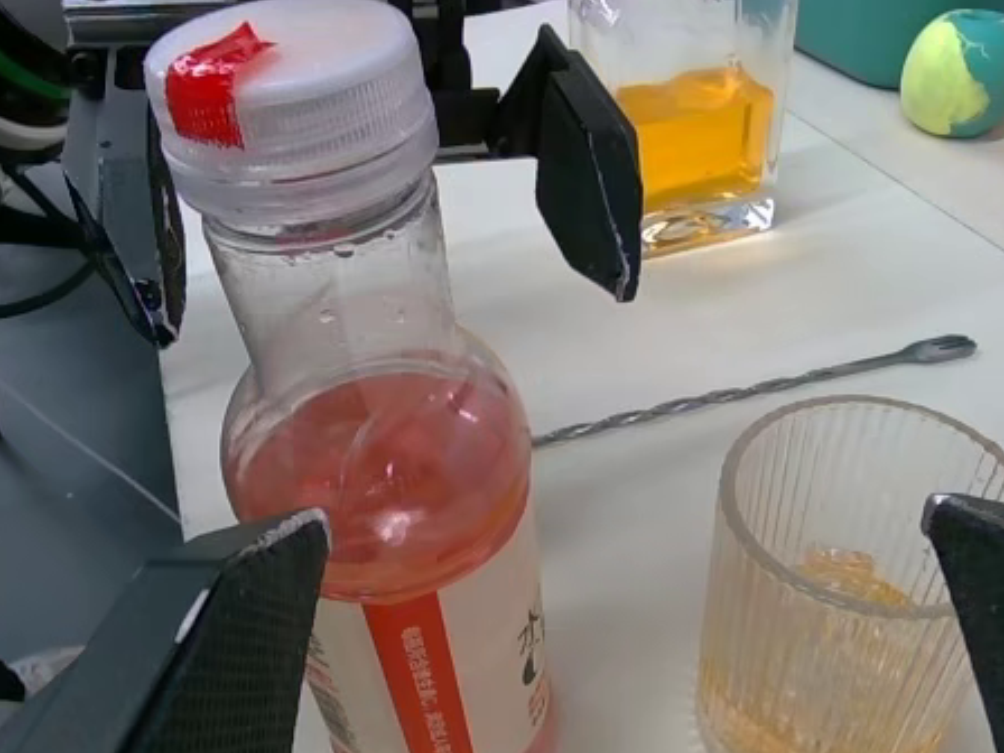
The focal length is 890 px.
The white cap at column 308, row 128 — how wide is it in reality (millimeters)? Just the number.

36

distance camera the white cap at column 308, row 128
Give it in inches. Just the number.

4

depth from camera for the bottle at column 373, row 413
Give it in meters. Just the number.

0.15

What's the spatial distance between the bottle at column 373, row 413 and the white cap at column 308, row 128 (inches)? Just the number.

2

